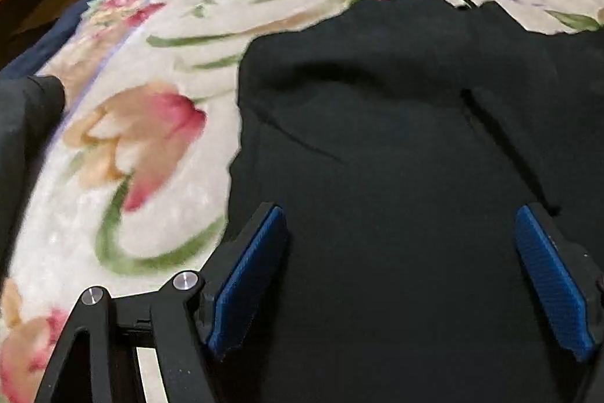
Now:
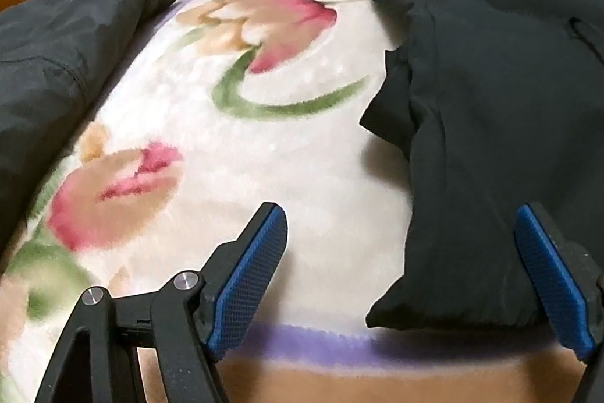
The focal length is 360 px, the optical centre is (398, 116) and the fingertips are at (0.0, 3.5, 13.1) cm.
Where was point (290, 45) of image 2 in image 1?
[158, 170]
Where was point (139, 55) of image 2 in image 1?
[34, 190]
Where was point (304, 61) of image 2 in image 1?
[171, 192]
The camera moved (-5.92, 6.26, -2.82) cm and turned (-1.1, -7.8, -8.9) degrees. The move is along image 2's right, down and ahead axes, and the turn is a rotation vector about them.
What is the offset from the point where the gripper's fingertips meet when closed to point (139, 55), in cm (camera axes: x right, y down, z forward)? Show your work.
Same point in image 1: (34, 190)
Lens distortion: too large to triangulate
Depth by eye ≈ 23.6 cm
Right of the camera ≈ -21.3 cm
Down from the camera ≈ -5.0 cm
Offset = (right, down, depth) − fingertips = (-21.3, -5.0, 23.6) − (0.0, 3.5, 13.1) = (-21.3, -8.5, 10.5) cm
Between the fingers? no
